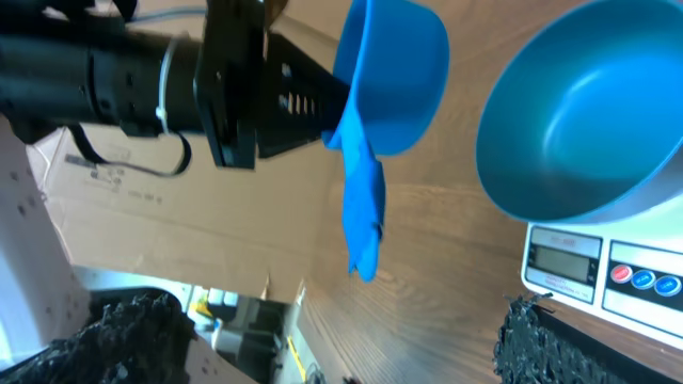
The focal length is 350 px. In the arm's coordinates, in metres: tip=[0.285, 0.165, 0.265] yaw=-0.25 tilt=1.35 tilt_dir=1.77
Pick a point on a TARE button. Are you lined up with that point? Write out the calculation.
TARE button: pixel (667, 286)
Going straight down, the gripper lands: right of the image
Offset right in the image: about -0.012 m
Offset up in the image: about 0.062 m
Image right, in the arm's axes = (cos(yaw), sin(yaw)) = (cos(-0.25), sin(-0.25)) = (0.969, -0.247)
Image up, in the arm's axes = (-sin(yaw), cos(yaw)) = (0.247, 0.969)
Move = offset right * image right + offset up * image up = -0.012 * (0.969, -0.247) + 0.062 * (0.247, 0.969) = (0.004, 0.063) m
Goal = tip + move = (0.285, 0.165) + (0.004, 0.063) = (0.289, 0.228) m
Distance to move = sqrt(0.004^2 + 0.063^2) = 0.063 m
Lined up (within 0.02 m)? 0.063 >= 0.02, so no
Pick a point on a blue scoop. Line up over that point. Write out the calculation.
Blue scoop: pixel (392, 52)
Going straight down, the gripper lands: right of the image
Offset right in the image: about 0.021 m, after correcting for the viewing angle (in raw pixels, the point is left of the landing spot)
Offset up in the image: about 0.113 m
Image right, in the arm's axes = (cos(yaw), sin(yaw)) = (cos(-0.25), sin(-0.25)) = (0.969, -0.247)
Image up, in the arm's axes = (-sin(yaw), cos(yaw)) = (0.247, 0.969)
Move = offset right * image right + offset up * image up = 0.021 * (0.969, -0.247) + 0.113 * (0.247, 0.969) = (0.048, 0.104) m
Goal = tip + move = (0.285, 0.165) + (0.048, 0.104) = (0.333, 0.269) m
Distance to move = sqrt(0.048^2 + 0.104^2) = 0.115 m
Lined up before the move (within 0.02 m)? 0.115 >= 0.02, so no
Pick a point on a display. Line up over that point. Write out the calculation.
Display: pixel (562, 262)
Going straight down, the gripper lands: right of the image
Offset right in the image: about -0.072 m
Offset up in the image: about 0.105 m
Image right, in the arm's axes = (cos(yaw), sin(yaw)) = (cos(-0.25), sin(-0.25)) = (0.969, -0.247)
Image up, in the arm's axes = (-sin(yaw), cos(yaw)) = (0.247, 0.969)
Move = offset right * image right + offset up * image up = -0.072 * (0.969, -0.247) + 0.105 * (0.247, 0.969) = (-0.044, 0.120) m
Goal = tip + move = (0.285, 0.165) + (-0.044, 0.120) = (0.241, 0.285) m
Distance to move = sqrt((-0.044)^2 + 0.120^2) = 0.128 m
Lined up before the move (within 0.02 m)? 0.128 >= 0.02, so no
